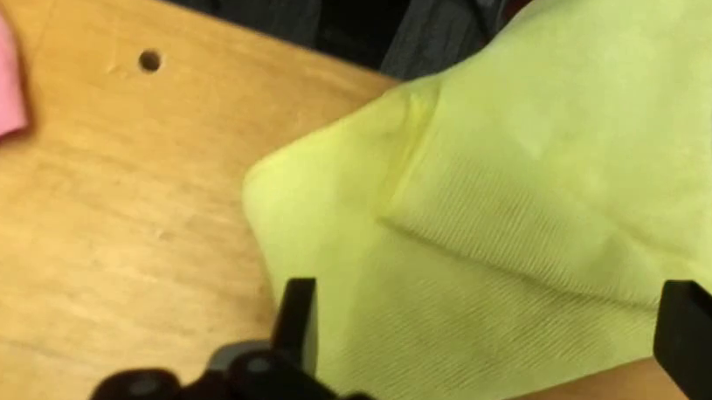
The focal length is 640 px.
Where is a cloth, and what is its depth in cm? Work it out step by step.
Pixel: (489, 211)
Edge pixels: (476, 54), (630, 360)
Size in the image = sqrt((630 - 476)^2 + (360 - 54)^2) = 343 px
Actual size ≈ 12.9 cm
Distance from the camera = focal length * actual size / size in the image = 640 * 12.9 / 343 = 24.1 cm
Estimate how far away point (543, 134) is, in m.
0.233
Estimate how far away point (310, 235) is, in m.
0.241
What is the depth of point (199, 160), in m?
0.248
